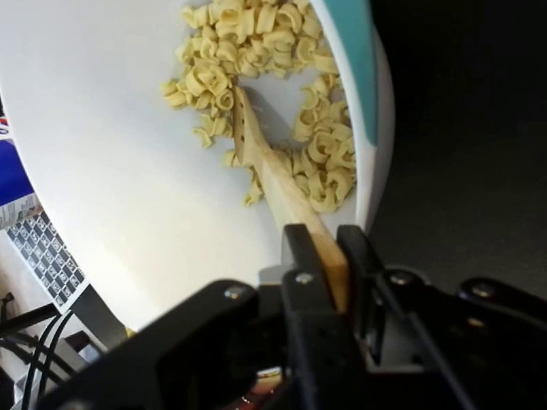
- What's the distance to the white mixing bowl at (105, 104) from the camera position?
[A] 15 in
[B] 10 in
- A
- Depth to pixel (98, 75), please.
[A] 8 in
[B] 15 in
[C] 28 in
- B
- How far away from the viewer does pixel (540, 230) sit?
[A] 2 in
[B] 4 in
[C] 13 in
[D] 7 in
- C
